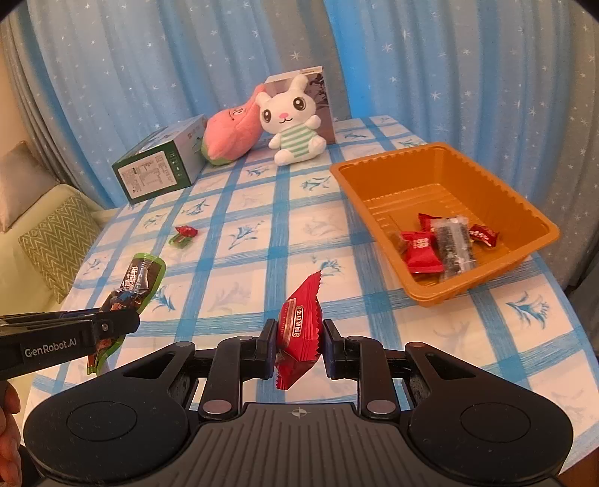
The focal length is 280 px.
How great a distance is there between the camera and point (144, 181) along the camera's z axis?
61.5cm

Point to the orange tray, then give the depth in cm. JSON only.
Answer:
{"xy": [499, 262], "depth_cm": 21.6}

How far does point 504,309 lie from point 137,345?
45.2 cm

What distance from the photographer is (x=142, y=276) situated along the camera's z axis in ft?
0.668

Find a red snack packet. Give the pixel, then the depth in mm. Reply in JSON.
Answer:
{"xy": [301, 318], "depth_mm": 126}

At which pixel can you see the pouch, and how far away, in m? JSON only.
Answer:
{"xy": [140, 279], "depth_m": 0.202}

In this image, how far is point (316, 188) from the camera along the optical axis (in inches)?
19.18

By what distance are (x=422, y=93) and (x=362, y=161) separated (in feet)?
1.624

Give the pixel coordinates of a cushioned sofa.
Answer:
[49, 232]

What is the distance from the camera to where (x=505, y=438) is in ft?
0.123

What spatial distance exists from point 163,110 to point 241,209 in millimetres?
697

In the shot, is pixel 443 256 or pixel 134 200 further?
pixel 134 200

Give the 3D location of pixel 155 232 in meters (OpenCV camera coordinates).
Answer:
(-0.290, -0.056, 0.514)

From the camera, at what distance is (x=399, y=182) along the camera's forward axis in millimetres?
426

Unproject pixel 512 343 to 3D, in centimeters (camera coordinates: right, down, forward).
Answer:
(21.7, 8.5, 21.5)

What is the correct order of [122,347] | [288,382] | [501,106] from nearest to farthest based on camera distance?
1. [288,382]
2. [122,347]
3. [501,106]

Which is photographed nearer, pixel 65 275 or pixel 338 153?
pixel 338 153

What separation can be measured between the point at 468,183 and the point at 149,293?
0.432 metres

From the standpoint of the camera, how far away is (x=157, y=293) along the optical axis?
386mm

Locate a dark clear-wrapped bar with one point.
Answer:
[453, 247]

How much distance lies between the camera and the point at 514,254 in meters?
0.216

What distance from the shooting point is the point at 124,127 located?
37.55 inches
